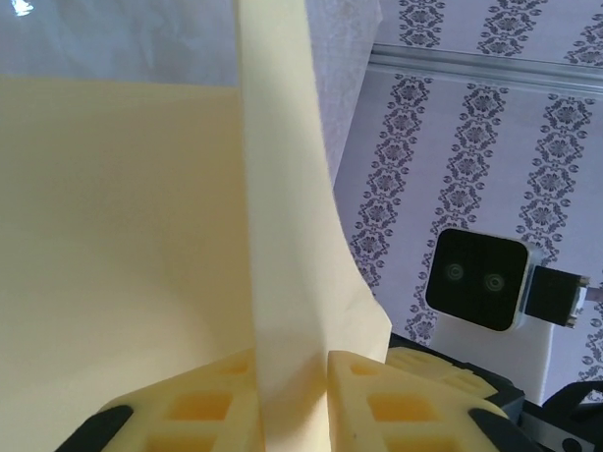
**Question:** Work out how far point x=344, y=320 is from the camera's viewpoint.
Options: 10.5 cm | 19.7 cm
**Answer:** 10.5 cm

**Question:** Guess how far point x=454, y=335 is from the lens.
Options: 18.5 cm | 26.8 cm | 12.7 cm | 39.0 cm
**Answer:** 18.5 cm

**Question:** depth check: point x=275, y=232 beyond point x=322, y=112?
Options: Yes | No
**Answer:** No

**Question:** Checking: how far is point x=153, y=143 from my camera right now?
Options: 18.3 cm | 10.4 cm | 32.2 cm | 5.9 cm
**Answer:** 18.3 cm

